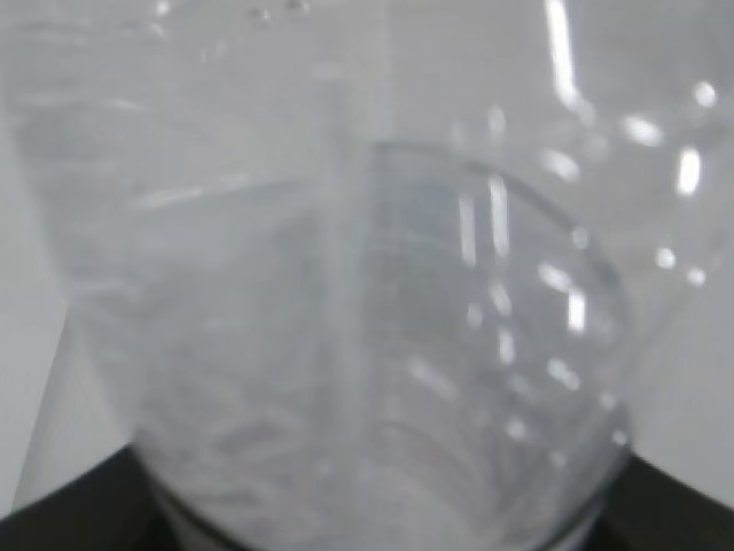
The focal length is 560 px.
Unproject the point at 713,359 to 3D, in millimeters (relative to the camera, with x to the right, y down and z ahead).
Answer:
(194, 59, 319)

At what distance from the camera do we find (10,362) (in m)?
0.42

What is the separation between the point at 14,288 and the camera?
425 millimetres

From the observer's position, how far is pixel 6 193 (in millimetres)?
420

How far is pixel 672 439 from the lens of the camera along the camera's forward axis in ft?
1.02

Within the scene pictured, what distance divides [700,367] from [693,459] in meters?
0.05

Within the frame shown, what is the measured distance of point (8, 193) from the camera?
1.386ft

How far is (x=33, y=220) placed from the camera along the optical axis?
450 mm

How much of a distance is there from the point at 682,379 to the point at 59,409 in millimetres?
457

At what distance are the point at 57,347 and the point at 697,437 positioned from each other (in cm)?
47.9

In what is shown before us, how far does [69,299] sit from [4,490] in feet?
0.52

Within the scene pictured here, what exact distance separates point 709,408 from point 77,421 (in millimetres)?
449

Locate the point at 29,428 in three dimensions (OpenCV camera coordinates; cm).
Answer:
(-26.4, 13.5, 44.1)

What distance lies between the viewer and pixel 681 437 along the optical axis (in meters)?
0.31

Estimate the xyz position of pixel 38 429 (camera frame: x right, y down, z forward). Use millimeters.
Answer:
(-267, 141, 457)

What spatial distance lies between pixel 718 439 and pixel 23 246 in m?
0.48

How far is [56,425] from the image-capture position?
0.46 meters

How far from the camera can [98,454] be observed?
447 millimetres
